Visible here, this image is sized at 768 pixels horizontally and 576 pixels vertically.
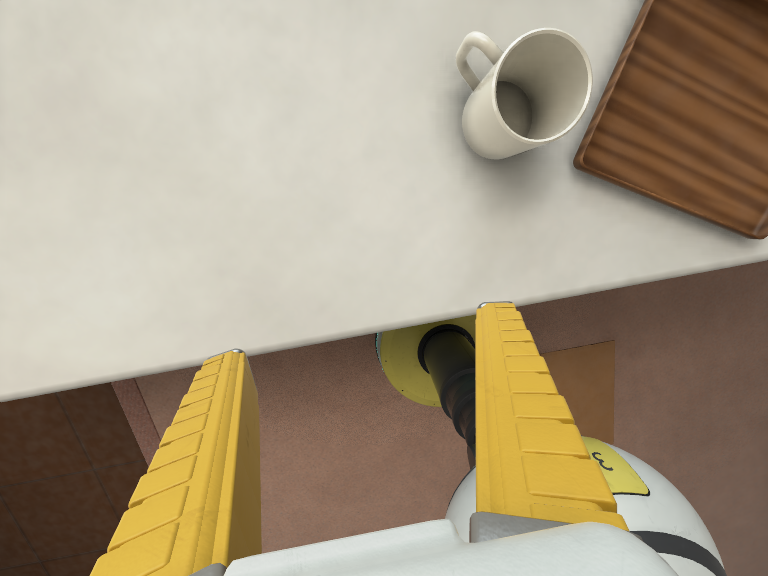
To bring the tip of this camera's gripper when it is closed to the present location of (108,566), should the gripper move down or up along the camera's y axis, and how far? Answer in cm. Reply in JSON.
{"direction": "down", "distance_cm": 1.9}

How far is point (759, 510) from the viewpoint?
5.347ft

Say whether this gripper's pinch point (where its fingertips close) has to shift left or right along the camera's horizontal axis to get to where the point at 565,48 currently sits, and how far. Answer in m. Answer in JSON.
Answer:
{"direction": "right", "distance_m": 0.169}

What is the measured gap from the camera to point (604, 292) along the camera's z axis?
1281 millimetres

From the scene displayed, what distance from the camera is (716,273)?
50.69 inches

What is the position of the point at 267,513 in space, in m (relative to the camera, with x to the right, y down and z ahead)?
(-0.560, 1.084, 1.459)

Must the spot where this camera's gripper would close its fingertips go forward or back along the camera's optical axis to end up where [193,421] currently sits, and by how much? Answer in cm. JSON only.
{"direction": "back", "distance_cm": 6.7}

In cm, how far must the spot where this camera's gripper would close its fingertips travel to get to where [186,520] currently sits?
10.7

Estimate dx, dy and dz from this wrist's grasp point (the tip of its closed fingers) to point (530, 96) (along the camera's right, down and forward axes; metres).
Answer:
(0.175, -0.249, 0.177)

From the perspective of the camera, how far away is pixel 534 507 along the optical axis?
0.175ft

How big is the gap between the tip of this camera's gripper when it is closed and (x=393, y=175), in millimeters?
262

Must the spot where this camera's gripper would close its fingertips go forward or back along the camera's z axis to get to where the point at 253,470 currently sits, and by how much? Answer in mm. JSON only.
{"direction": "back", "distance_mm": 66}

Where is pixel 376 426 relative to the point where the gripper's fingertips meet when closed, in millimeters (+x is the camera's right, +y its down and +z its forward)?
(-24, 595, 1211)

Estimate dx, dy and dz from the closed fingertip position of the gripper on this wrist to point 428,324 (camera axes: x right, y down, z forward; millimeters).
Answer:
(157, 88, 837)

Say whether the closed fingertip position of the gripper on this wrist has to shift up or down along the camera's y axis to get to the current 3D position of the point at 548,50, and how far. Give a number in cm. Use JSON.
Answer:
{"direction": "up", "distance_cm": 24.9}

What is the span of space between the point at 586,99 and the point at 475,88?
0.11 metres

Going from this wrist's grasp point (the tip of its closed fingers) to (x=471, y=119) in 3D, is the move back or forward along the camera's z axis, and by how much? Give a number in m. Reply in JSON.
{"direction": "forward", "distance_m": 0.154}

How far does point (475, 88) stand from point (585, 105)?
112 mm

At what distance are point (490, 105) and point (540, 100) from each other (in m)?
0.11

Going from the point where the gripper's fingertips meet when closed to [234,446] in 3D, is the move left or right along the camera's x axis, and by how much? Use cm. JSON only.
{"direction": "left", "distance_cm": 3.3}
